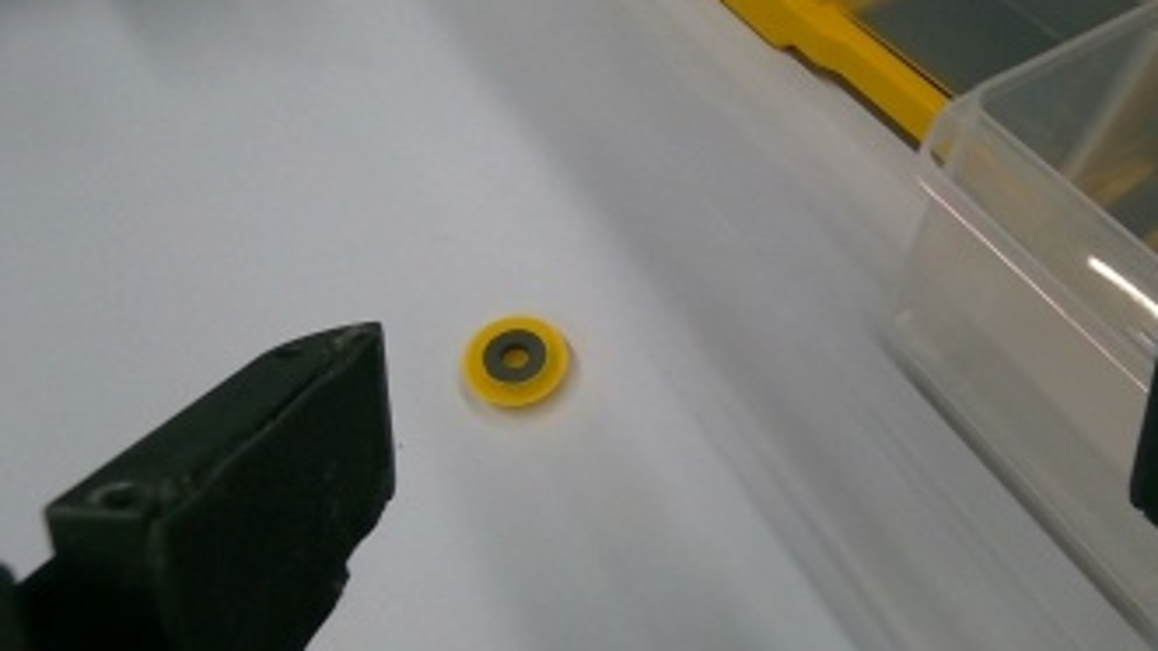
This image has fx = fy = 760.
* **the small yellow disc at <519, 362> width estimate:** 3 centimeters
* **the small yellow disc at <519, 362> depth (from camera):** 22 centimeters
